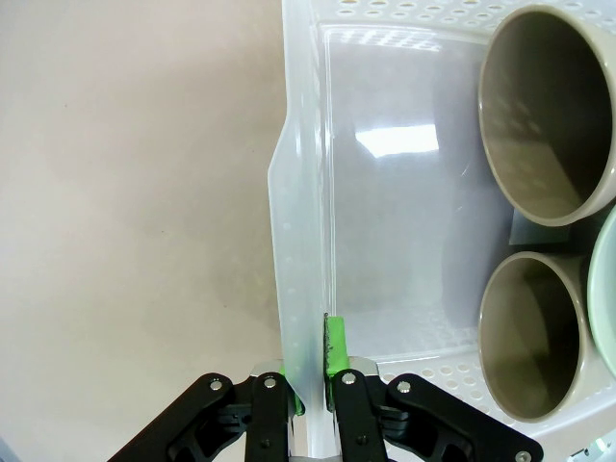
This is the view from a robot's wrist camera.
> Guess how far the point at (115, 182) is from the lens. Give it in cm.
15.9
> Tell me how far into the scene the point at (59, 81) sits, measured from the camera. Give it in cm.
13.8
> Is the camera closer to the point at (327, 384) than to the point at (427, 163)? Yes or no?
yes
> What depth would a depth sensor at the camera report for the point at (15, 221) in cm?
16.4
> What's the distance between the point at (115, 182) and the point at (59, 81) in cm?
6.7
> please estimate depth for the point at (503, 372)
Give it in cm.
15.6
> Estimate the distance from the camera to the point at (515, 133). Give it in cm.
14.8
